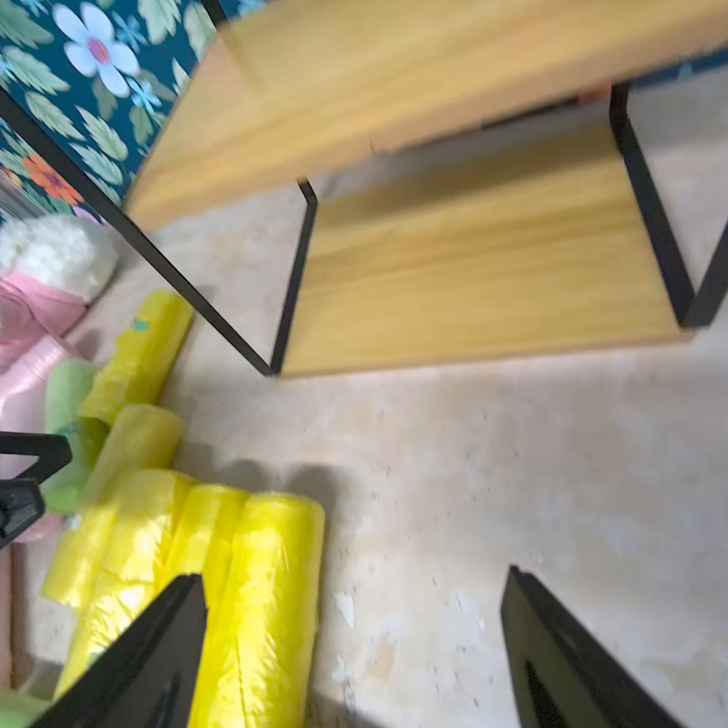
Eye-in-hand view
As seen in the photo, from the gripper the green roll at [71, 379] is off to the left.
The translation of the green roll at [71, 379] that puts it where the yellow roll at [130, 381] is, in camera coordinates, is 2.7 inches to the right, 0.0 inches down and 0.9 inches back.
